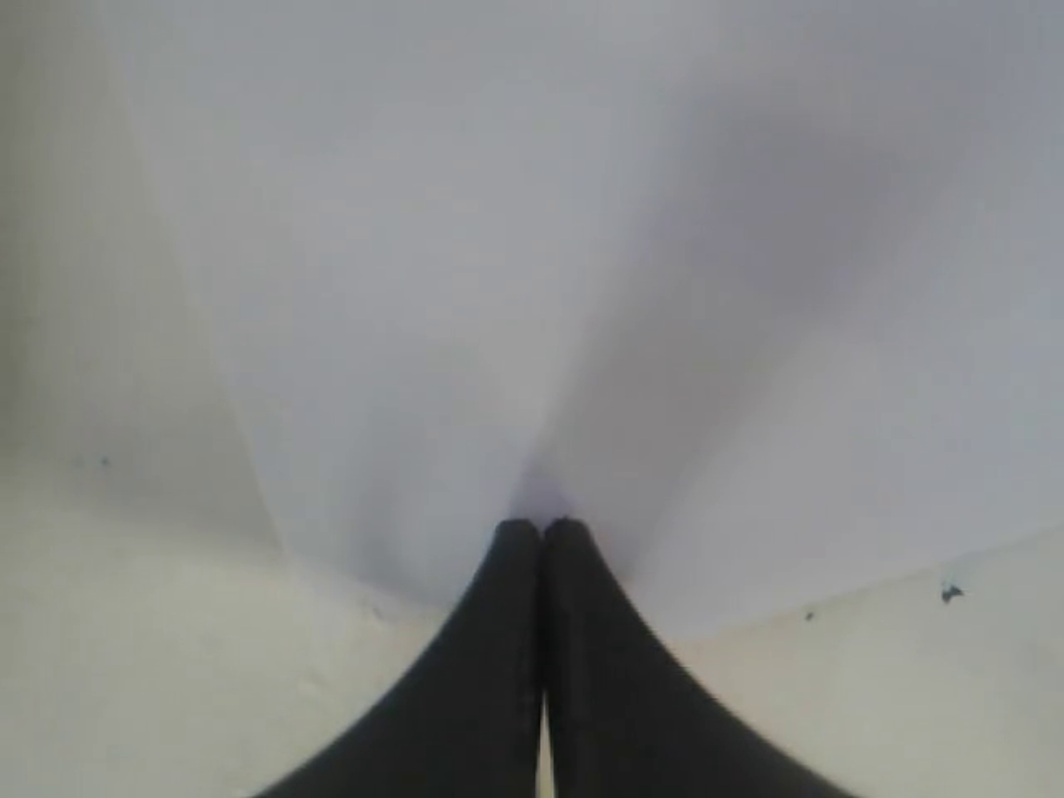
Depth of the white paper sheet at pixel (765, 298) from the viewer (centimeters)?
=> About 12.1 cm
